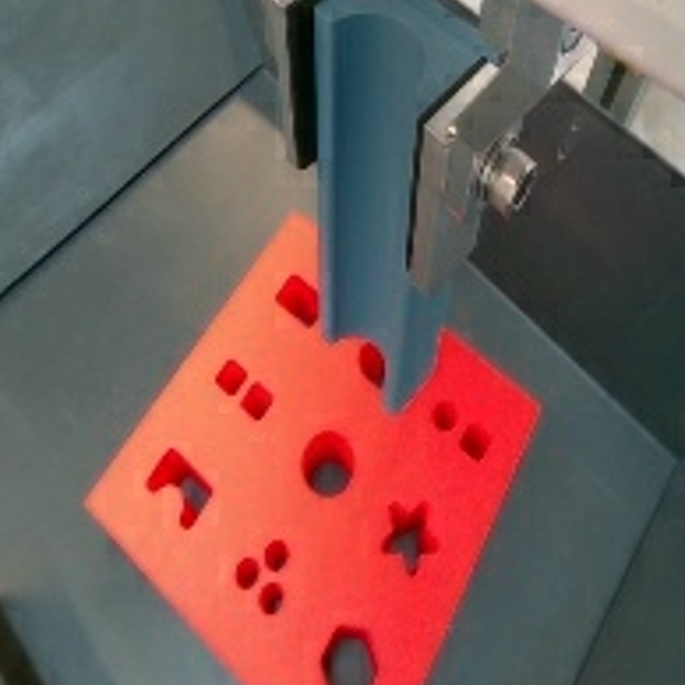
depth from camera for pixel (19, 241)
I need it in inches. About 19.1 inches
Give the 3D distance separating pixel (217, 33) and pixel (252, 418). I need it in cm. About 32.2 centimetres
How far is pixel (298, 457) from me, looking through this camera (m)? About 0.388 metres
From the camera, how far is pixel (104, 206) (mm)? About 521 millimetres
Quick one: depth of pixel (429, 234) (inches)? About 4.7 inches
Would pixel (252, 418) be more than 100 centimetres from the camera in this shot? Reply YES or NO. NO
